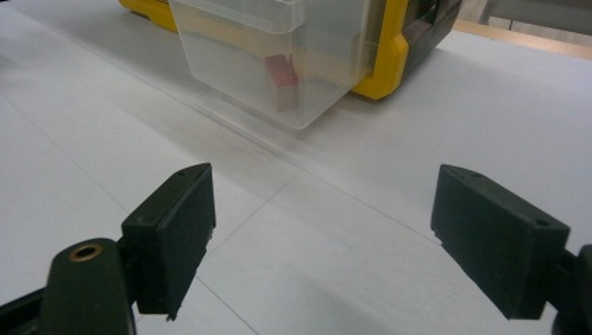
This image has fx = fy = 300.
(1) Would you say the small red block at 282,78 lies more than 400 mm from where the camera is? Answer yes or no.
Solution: no
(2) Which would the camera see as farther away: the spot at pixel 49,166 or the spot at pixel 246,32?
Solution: the spot at pixel 49,166
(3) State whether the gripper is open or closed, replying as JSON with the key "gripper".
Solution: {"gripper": "open"}
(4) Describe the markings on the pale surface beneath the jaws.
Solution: Thin, dark straight lines run across the pale surface, some of them crossing.
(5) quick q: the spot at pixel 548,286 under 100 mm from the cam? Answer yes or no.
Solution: yes
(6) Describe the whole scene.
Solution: Two dark gripper jaws reach over a pale, flat surface. Beyond them is a translucent plastic container with a small red object visible through its side. A yellow and dark case-like object stands behind the container.
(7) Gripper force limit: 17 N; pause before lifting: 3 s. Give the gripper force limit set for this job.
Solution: The gripper force limit is 17 N.
